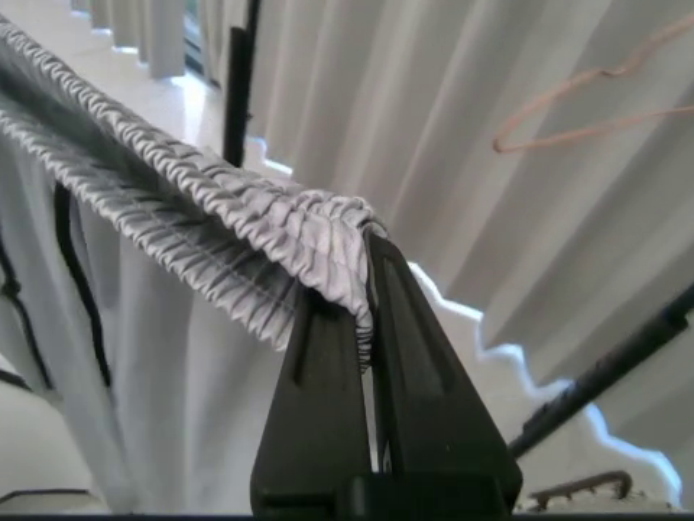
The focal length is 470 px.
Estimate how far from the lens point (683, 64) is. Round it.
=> 87 cm
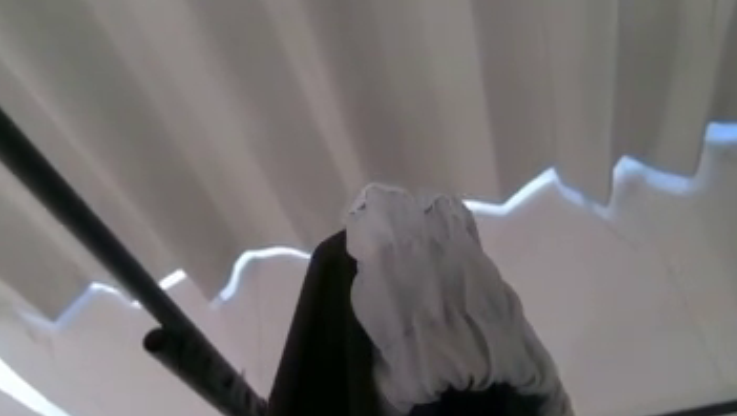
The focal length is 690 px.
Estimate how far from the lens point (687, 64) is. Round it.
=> 118 cm
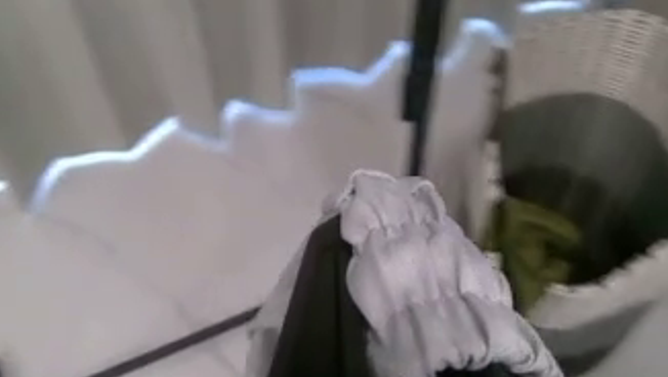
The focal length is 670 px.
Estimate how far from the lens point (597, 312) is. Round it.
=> 80 cm
